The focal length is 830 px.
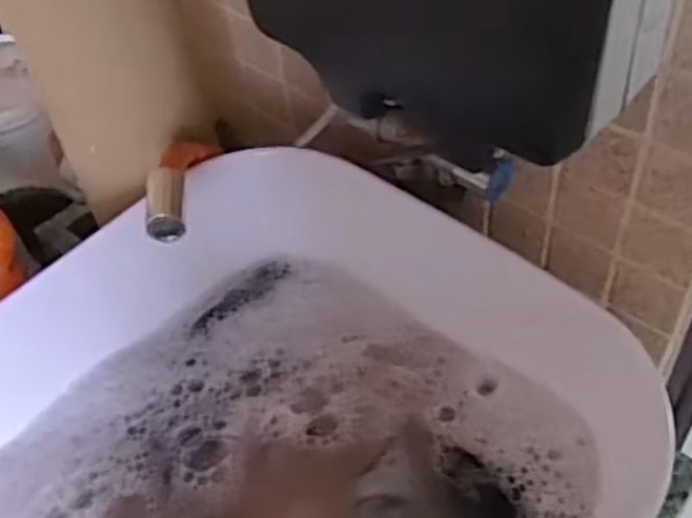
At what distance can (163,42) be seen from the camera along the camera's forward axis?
0.56 m

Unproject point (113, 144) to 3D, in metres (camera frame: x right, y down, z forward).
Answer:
(-0.164, -0.081, 0.598)

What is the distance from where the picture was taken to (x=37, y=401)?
1.870ft

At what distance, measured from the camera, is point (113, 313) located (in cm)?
60.0

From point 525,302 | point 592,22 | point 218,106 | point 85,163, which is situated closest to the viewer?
point 592,22

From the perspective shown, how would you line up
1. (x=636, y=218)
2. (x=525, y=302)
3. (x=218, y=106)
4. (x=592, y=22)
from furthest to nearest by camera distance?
(x=218, y=106) → (x=525, y=302) → (x=636, y=218) → (x=592, y=22)

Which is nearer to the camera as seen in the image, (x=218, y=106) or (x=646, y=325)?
(x=646, y=325)

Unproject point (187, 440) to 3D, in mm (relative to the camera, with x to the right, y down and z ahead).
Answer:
(-104, 121, 559)

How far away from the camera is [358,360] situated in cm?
59.0

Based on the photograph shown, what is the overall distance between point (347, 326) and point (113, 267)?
0.17 metres

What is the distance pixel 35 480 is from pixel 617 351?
0.37m

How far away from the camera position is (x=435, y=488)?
52.0cm

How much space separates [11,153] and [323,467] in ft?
1.33

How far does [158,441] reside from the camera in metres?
0.56

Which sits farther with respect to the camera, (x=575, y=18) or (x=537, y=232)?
(x=537, y=232)

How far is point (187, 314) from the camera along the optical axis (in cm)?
62.8

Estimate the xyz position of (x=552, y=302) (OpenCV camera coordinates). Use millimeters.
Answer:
(133, 28, 527)

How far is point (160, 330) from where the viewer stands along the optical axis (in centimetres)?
61.9

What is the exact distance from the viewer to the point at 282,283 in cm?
64.5

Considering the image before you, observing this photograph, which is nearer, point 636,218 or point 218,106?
point 636,218

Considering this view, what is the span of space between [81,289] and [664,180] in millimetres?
389

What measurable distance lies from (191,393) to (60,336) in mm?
97

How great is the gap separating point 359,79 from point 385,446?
0.24 m
